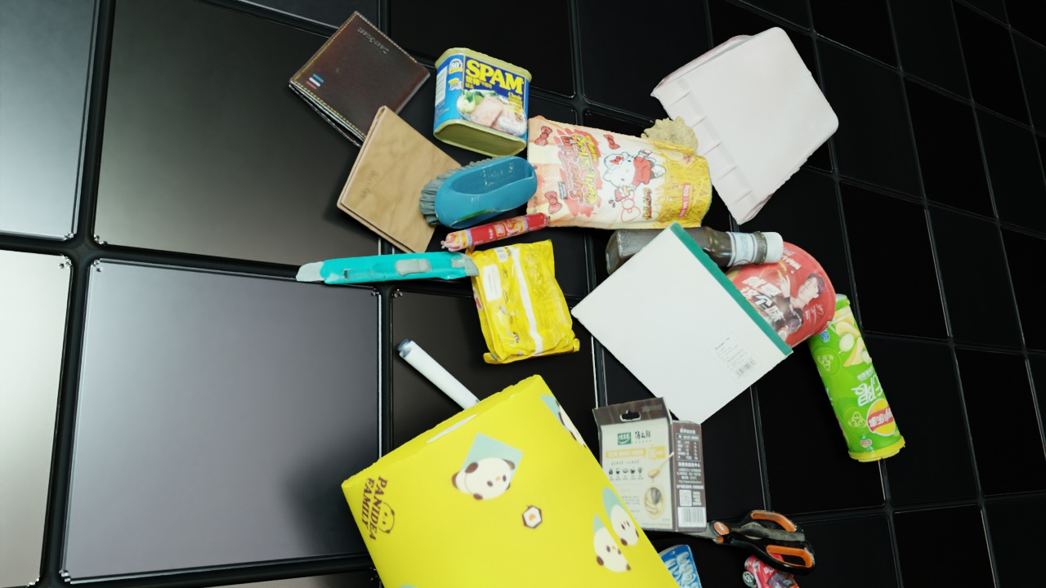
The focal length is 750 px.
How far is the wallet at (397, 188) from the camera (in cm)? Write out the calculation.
Edges: (423, 135), (378, 235)
Actual size across the view ≈ 10.6 cm
Size in pixels = sqrt((423 - 378)^2 + (235 - 135)^2) = 110 px
Distance from the camera = focal length * actual size / size in pixels = 750 * 10.6 / 110 = 72.3 cm
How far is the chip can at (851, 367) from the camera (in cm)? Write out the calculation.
Edges: (835, 294), (897, 452)
Actual size across the view ≈ 22.8 cm
Size in pixels = sqrt((897 - 835)^2 + (452 - 294)^2) = 170 px
Distance from the camera = focal length * actual size / size in pixels = 750 * 22.8 / 170 = 100.6 cm
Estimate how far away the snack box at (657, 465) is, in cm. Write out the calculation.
Edges: (650, 398), (650, 530)
Actual size across the view ≈ 13.4 cm
Size in pixels = 530 - 398 = 132 px
Distance from the camera = focal length * actual size / size in pixels = 750 * 13.4 / 132 = 76.1 cm
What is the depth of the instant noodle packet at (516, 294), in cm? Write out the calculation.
Edges: (514, 243), (533, 357)
Actual size across the view ≈ 11.8 cm
Size in pixels = sqrt((533 - 514)^2 + (357 - 243)^2) = 116 px
Distance from the camera = focal length * actual size / size in pixels = 750 * 11.8 / 116 = 76.3 cm
